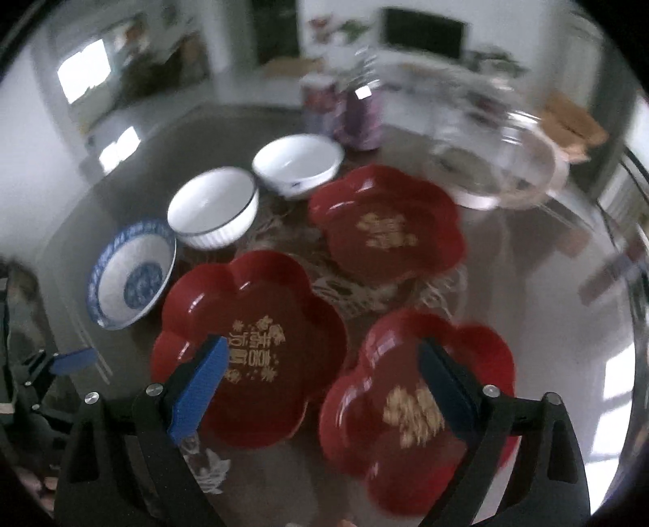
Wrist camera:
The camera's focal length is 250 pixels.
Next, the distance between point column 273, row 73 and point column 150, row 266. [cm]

Approx. 303.9 cm

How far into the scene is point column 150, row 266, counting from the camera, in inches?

Approx. 10.8 in

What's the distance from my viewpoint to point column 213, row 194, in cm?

Approx. 29.6 cm

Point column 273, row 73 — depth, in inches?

Approx. 88.4 in

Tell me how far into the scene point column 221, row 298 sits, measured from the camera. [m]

Approx. 0.248 m

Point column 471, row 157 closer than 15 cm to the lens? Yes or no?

No

